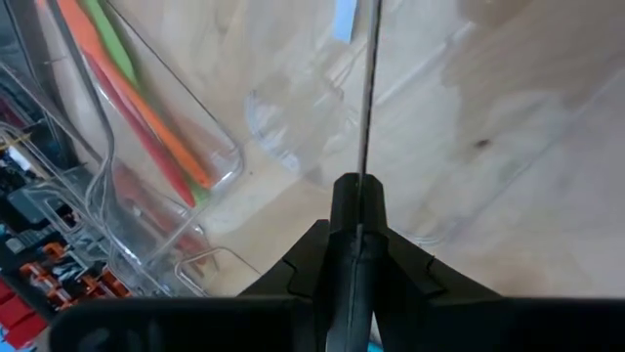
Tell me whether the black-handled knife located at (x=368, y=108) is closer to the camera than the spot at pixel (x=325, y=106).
Yes.
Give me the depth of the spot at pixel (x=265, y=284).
Approx. 6.2 centimeters.
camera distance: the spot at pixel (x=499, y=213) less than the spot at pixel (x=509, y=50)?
No.
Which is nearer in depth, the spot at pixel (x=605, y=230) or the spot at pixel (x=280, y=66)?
The spot at pixel (x=605, y=230).
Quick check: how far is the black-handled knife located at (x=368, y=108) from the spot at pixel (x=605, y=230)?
Approx. 10.9 centimeters.
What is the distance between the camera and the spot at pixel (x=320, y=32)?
Approx. 14.6 centimeters.
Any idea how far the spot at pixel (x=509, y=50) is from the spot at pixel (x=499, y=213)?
Approx. 7.6 centimeters.
